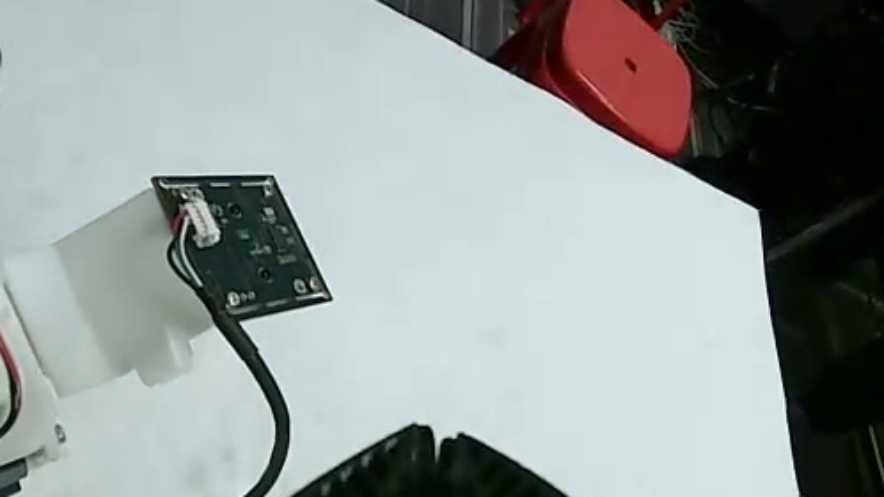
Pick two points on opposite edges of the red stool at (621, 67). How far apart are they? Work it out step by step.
True size: about 28.8 cm
Edges: (542, 19), (689, 109)
Apparent size = sqrt((689 - 542)^2 + (109 - 19)^2) = 172 px
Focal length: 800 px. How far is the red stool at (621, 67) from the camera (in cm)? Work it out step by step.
Distance from the camera = focal length * true size / apparent size = 800 * 28.8 / 172 = 134.0 cm
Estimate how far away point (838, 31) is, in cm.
194.1
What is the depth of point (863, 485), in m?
1.778
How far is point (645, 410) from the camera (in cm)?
49.7
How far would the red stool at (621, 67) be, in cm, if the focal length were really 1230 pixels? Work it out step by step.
Distance from the camera = focal length * true size / apparent size = 1230 * 28.8 / 172 = 206.0 cm
